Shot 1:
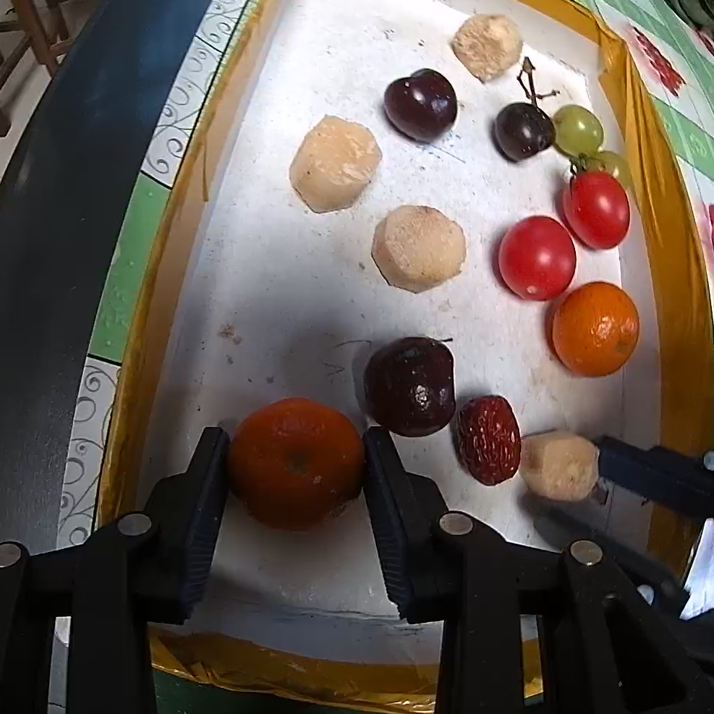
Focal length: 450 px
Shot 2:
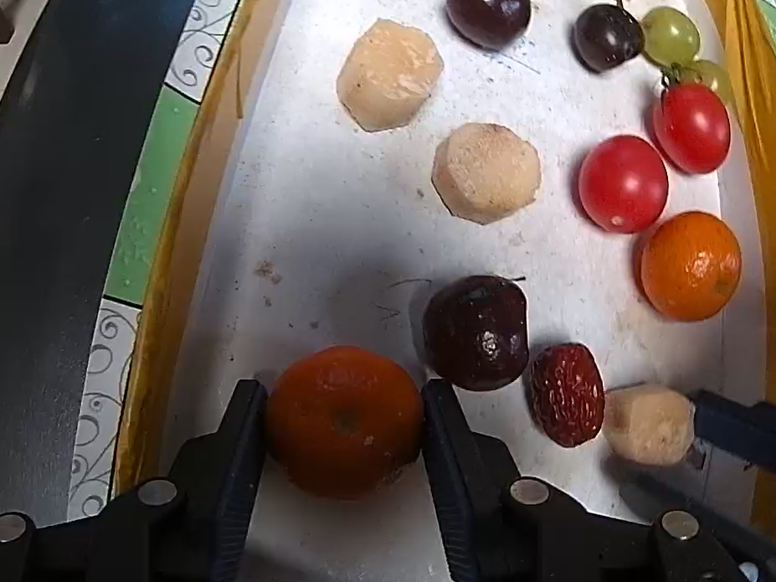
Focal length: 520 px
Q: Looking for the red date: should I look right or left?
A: right
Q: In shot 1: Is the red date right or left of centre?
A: right
